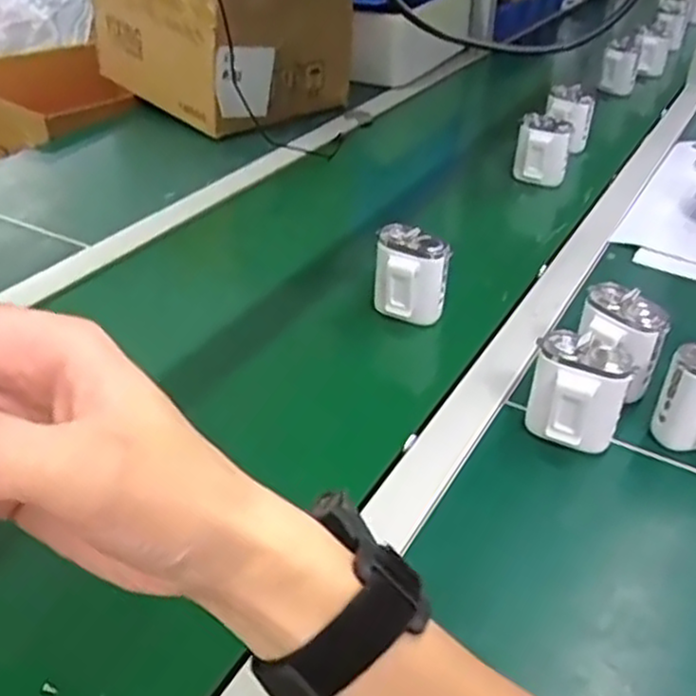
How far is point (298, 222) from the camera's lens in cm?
116.9

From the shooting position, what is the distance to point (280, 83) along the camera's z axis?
1132 mm

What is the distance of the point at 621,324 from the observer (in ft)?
1.957

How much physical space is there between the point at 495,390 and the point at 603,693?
27.8 centimetres

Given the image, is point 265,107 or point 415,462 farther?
point 265,107

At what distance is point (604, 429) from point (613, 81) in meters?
0.987

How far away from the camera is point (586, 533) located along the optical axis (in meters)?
0.516

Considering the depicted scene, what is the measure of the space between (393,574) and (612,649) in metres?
0.249

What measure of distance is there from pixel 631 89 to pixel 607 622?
1.173m

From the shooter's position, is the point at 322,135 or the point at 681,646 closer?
the point at 681,646

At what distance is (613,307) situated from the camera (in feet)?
1.983

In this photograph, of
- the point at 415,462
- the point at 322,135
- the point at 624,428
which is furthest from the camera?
the point at 322,135

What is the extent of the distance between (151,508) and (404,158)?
1104 mm

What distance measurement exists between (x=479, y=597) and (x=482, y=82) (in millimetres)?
1132

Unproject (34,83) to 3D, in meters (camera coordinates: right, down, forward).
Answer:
(-0.547, -0.461, 1.301)

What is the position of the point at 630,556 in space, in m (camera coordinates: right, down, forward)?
(0.189, 0.140, 0.500)

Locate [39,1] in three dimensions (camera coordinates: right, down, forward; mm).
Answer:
(-605, -680, 1461)

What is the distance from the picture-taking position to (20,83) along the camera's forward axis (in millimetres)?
1293

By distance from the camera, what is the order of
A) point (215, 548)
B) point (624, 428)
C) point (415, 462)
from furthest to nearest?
point (415, 462)
point (624, 428)
point (215, 548)

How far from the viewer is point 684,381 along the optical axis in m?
0.551

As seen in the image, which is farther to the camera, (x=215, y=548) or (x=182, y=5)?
(x=182, y=5)

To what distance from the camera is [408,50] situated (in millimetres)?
1302

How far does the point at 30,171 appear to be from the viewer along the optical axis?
1045 mm
